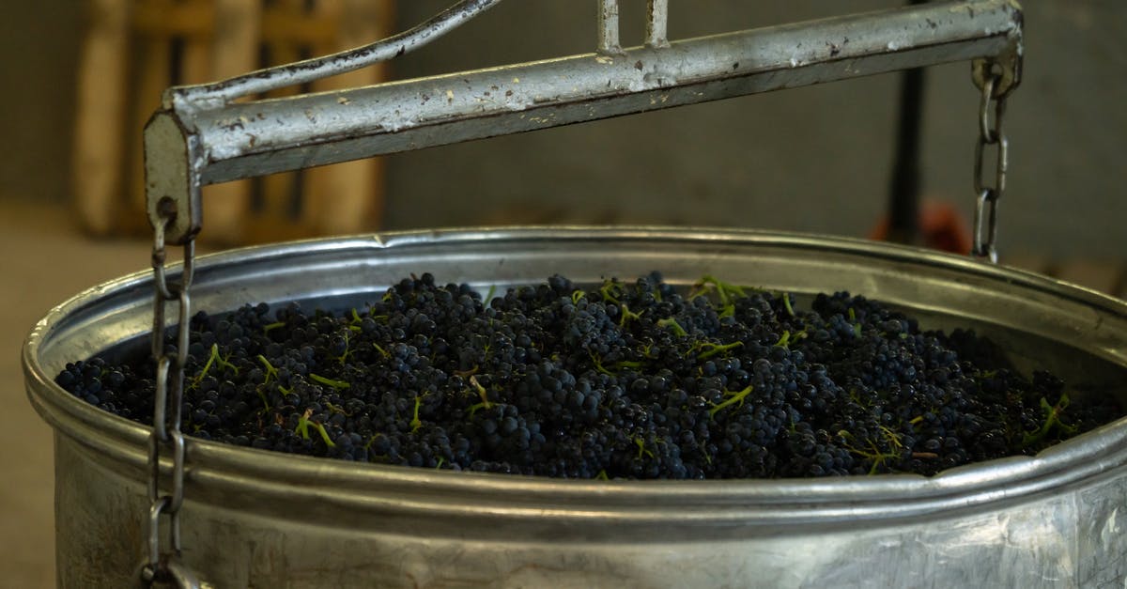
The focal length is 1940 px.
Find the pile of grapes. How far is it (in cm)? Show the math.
Position in the image: (599, 383)
Edge pixels: (63, 376), (1112, 408)
Span in the image = √((1112 - 63)² + (408 - 376)²) = 1049 px
True span ≈ 103.1 cm
Distance = focal length · true span / span in the image = 1940 · 103.1 / 1049 = 190.7 cm
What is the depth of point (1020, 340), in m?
2.192
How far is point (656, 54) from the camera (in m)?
1.842
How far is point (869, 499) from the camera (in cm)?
155.6
